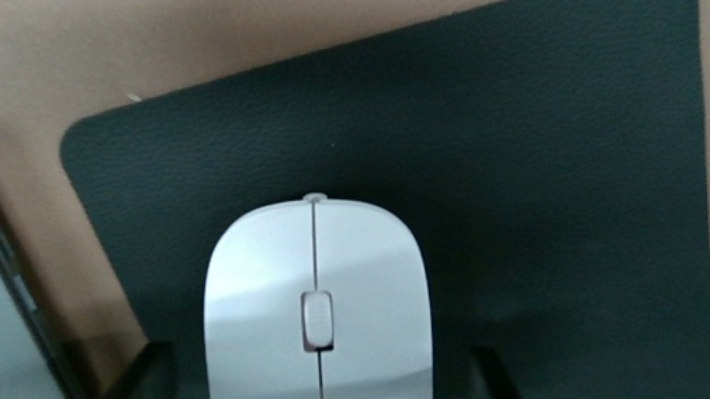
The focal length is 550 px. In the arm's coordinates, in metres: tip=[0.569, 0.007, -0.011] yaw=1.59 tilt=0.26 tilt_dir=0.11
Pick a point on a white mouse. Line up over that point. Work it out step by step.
White mouse: at (318, 332)
Going straight down, the gripper lands at: (321, 362)
Error right in the picture ≈ 0.000 m
Error up in the picture ≈ 0.026 m
Picture right, in the arm's axes = (cos(yaw), sin(yaw)) = (cos(1.59), sin(1.59)) = (-0.019, 1.000)
Picture up, in the arm's axes = (-sin(yaw), cos(yaw)) = (-1.000, -0.019)
Move = error right × picture right + error up × picture up = 0.000 × (-0.019, 1.000) + 0.026 × (-1.000, -0.019) = (-0.026, 0.000) m
Target = tip + move = (0.569, 0.007) + (-0.026, 0.000) = (0.543, 0.007) m
Distance to move = √((-0.026)² + 0.000²) = 0.026 m
Lined up before moving (within 0.02 m)? 0.026 ≥ 0.02, so no
